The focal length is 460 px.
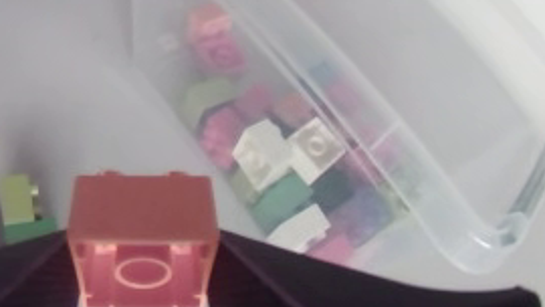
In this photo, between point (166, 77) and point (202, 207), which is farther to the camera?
point (166, 77)

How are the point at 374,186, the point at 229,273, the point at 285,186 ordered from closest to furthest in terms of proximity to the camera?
the point at 229,273 < the point at 374,186 < the point at 285,186

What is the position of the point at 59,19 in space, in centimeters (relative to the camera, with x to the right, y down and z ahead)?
(-18.0, -11.6, 35.2)

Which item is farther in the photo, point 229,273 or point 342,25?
point 342,25

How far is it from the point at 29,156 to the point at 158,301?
23.4 cm

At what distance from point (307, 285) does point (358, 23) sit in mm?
321

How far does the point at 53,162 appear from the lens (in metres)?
0.290

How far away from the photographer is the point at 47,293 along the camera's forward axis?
0.230ft

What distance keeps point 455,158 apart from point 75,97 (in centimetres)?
29.6

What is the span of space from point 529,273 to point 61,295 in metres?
0.463

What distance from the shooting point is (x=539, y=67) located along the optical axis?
0.885 feet

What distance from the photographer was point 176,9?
26.0 centimetres

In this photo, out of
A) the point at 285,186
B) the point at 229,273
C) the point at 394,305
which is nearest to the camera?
the point at 394,305

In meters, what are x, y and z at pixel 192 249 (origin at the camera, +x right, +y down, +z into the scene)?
(-0.016, 0.020, 0.094)

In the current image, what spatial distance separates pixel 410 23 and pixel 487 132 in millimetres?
97

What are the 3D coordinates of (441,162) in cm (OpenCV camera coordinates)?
(13.7, 0.9, 35.4)

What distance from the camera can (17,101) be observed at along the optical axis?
301 millimetres

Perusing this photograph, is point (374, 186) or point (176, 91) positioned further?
point (176, 91)

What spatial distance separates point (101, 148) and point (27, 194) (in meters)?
0.076

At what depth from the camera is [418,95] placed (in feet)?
1.144

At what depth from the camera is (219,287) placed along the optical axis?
9.2 cm

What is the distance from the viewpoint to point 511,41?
10.89 inches

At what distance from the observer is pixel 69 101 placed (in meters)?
0.317
